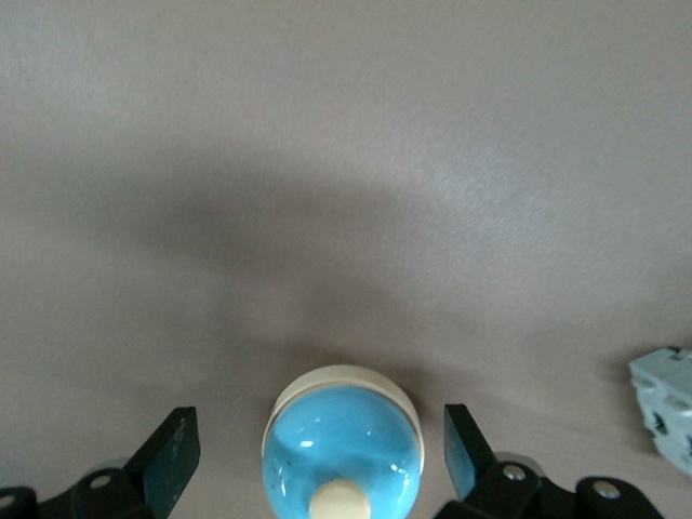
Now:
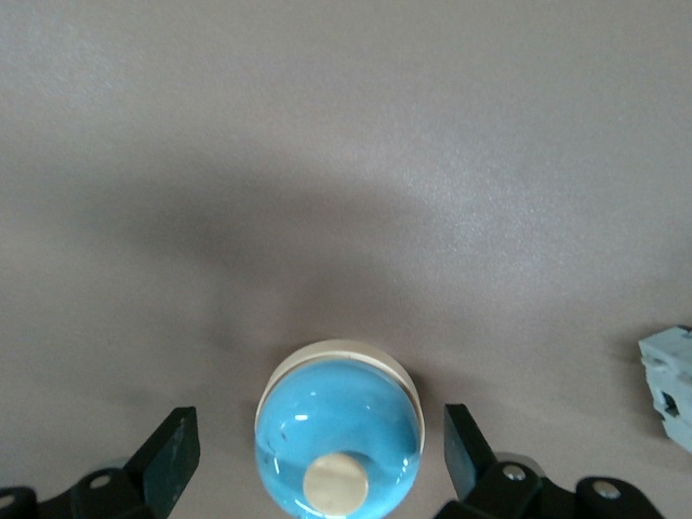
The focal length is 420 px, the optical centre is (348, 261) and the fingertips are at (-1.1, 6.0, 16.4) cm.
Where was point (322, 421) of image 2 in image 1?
[326, 448]
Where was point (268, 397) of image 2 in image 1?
[275, 421]
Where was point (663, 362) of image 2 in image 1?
[652, 384]
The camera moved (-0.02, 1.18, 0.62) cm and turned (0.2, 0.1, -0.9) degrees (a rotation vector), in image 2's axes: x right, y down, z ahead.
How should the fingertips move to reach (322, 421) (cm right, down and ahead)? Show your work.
Match in image 1: (326, 448)
Lens distortion: small
Without the rotation = (326, 448) rotated by (-0.2, -0.1, 0.9) degrees = (322, 449)
Disparity in y = 449 - 421 = 28 px
Pixels from centre = 449 - 261 = 188 px
Depth = (focal length * move down - pixels from centre * move ahead) / disparity = (420 * 1.18 - 188 * 0.62) / 28 = (495.6 - 116.56) / 28 = 379.04 / 28 = 13.5 cm
Right of the camera = (x - centre x) * depth / focal length = (322 - 348) * 13.5 / 420 = -0.8 cm
Down from the camera = (y - centre y) * depth / focal length = (421 - 261) * 13.5 / 420 = 5.1 cm
From the fingertips = (right, down, depth) - fingertips = (-0.8, 5.1, 13.5) - (-1.1, 6.0, 16.4) = (0.3, -0.9, -2.9) cm
Between the fingers? maybe
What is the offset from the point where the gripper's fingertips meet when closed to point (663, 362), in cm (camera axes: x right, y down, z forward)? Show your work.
Match in image 1: (652, 384)
Lens distortion: small
Without the rotation = (652, 384) rotated by (-0.2, -0.1, 0.9) degrees = (649, 390)
Disparity in y = 390 - 362 = 28 px
Pixels from centre = 390 - 261 = 129 px
Depth = (focal length * move down - pixels from centre * move ahead) / disparity = (420 * 1.18 - 129 * 0.62) / 28 = (495.6 - 79.98) / 28 = 415.62 / 28 = 14.8 cm
Right of the camera ≈ 11.2 cm
Down from the camera ≈ 3.7 cm
From the fingertips = (right, down, depth) - fingertips = (11.2, 3.7, 14.8) - (-1.1, 6.0, 16.4) = (12.3, -2.3, -1.6) cm
Between the fingers? no
